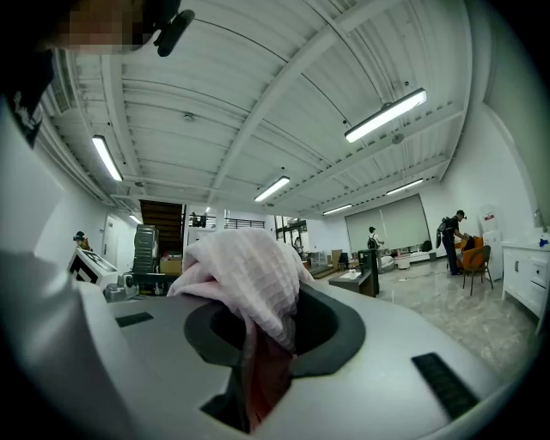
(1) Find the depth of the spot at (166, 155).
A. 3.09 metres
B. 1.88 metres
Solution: B
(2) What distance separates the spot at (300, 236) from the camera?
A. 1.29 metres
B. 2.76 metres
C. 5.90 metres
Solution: C
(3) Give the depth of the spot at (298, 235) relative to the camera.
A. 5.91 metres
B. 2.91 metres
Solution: A
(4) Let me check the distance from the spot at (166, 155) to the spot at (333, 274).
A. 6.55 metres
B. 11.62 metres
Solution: A
